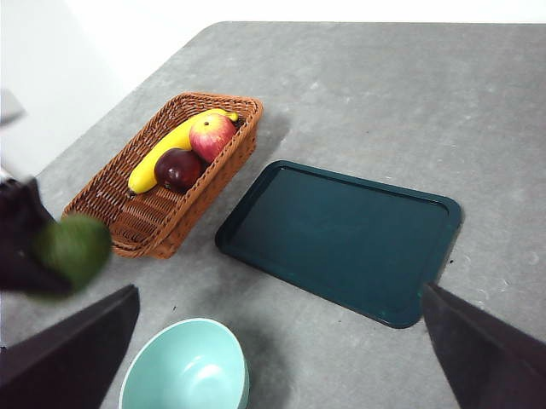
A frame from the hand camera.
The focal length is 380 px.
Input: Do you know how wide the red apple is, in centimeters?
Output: 7
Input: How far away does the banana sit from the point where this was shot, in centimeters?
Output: 56
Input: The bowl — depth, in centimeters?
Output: 39
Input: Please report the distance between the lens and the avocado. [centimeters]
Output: 28
